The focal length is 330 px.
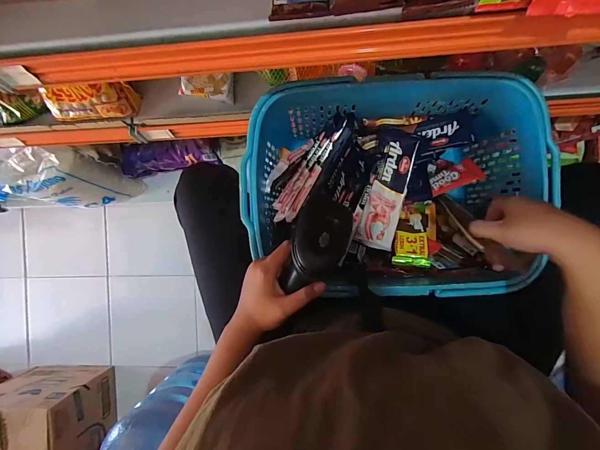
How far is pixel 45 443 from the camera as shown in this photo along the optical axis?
88.2 cm

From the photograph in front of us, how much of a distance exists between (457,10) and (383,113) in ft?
0.750

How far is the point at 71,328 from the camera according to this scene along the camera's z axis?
132.2 centimetres

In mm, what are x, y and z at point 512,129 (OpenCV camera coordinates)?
(301, -135, 473)

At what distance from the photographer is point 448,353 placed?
10.87 inches

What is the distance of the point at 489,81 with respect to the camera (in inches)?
17.12

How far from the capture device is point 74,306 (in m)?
1.322

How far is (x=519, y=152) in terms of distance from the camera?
46.7cm

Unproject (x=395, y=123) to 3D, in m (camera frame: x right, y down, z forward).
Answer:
(0.146, -0.155, 0.511)

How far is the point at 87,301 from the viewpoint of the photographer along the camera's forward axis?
1.362 metres

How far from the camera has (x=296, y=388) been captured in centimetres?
24.4

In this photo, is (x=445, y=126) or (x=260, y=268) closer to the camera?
(x=260, y=268)

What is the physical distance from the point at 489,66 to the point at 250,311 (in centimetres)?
46.5

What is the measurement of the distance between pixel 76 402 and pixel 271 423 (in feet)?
3.464

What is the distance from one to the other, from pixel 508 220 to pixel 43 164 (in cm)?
86.3

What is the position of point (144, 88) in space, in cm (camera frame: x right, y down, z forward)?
(-26.4, -23.2, 56.6)

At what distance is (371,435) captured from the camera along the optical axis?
196mm

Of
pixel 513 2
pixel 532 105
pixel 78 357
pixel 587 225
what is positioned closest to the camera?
pixel 513 2

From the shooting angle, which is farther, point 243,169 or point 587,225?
point 243,169

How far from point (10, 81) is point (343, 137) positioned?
1.258ft

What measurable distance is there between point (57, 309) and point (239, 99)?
1216 millimetres

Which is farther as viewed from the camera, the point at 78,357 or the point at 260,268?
the point at 78,357

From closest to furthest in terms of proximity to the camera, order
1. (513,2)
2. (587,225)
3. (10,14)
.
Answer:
(513,2), (587,225), (10,14)
